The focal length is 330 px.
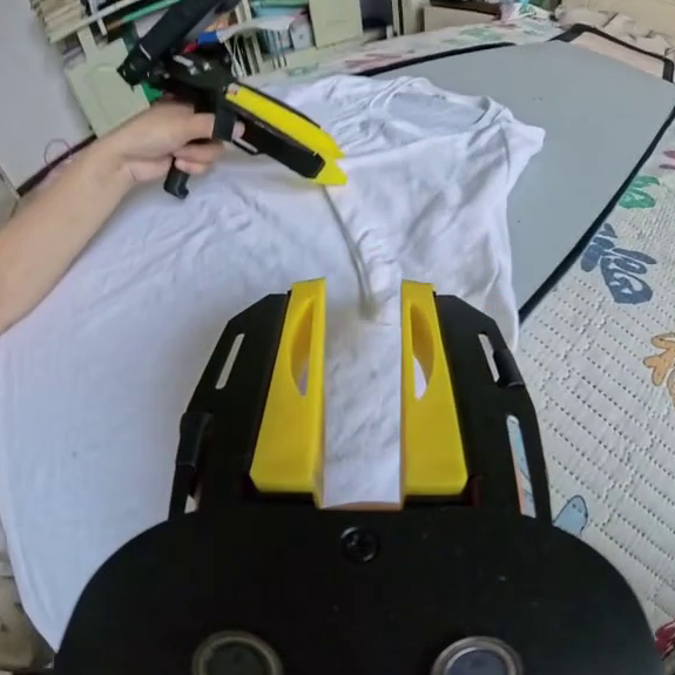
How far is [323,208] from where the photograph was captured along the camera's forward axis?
1.283ft

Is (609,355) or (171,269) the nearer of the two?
(609,355)

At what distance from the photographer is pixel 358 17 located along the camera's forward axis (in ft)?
7.752

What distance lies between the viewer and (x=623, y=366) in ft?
0.781

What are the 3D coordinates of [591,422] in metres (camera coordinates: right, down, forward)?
(0.212, 0.079, 0.227)

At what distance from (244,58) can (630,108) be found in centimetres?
309.2

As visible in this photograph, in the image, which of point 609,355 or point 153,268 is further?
point 153,268

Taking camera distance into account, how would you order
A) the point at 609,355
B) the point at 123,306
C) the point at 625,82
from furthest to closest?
1. the point at 625,82
2. the point at 123,306
3. the point at 609,355

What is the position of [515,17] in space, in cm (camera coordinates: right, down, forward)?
(105.3, -188.8, 117.7)

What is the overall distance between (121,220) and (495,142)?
0.621 m

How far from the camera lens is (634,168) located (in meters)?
0.361

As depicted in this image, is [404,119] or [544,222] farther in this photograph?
[404,119]

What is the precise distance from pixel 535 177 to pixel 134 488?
58.5cm

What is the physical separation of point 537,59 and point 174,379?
49.98 inches

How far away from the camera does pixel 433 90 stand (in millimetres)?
523

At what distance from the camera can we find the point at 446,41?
89.3cm

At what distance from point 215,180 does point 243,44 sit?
2.887m

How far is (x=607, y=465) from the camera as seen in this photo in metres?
0.206

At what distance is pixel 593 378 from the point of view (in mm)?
242

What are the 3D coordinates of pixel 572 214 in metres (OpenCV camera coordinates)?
(0.290, -0.145, 0.324)

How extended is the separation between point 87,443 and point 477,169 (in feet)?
1.836

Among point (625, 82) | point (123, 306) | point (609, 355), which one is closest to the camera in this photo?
point (609, 355)

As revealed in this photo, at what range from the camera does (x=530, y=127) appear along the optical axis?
399 mm
